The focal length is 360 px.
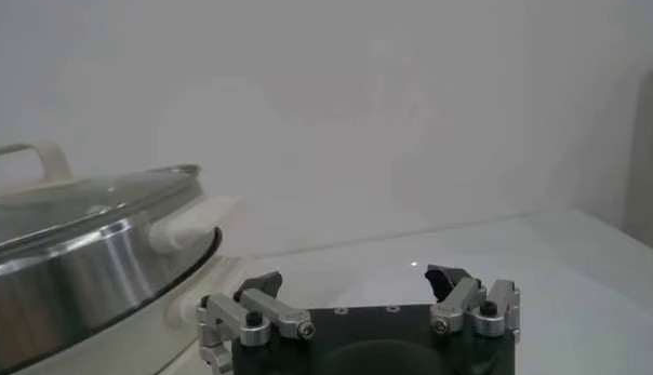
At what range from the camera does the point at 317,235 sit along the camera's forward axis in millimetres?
658

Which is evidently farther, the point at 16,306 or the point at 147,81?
the point at 147,81

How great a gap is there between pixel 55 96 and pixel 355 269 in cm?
61.5

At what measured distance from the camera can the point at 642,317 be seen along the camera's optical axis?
0.295 meters

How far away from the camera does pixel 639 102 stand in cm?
51.8

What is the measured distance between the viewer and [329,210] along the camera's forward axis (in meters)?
0.637

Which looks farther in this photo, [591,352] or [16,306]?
[591,352]

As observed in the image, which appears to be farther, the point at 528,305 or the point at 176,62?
the point at 176,62

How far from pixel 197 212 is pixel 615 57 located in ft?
1.975

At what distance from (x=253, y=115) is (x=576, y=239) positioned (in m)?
0.524

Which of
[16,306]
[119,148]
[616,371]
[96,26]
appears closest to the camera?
[16,306]

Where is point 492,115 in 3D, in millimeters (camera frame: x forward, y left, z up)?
(550, -260, 113)

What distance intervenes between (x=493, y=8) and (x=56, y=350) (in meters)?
0.610

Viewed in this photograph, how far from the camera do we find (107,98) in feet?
2.087

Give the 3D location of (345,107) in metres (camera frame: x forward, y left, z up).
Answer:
(0.574, -0.031, 0.128)

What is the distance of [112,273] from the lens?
0.817 ft

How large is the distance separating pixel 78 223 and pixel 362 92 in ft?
1.410

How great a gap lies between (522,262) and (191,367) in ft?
1.346

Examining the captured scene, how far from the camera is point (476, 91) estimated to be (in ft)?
1.775

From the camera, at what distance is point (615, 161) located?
21.67 inches

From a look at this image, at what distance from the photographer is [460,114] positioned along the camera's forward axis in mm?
555

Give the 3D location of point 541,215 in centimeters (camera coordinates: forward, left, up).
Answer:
(58.5, -36.1, -4.7)

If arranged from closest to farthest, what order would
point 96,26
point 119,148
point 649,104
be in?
point 649,104 → point 96,26 → point 119,148
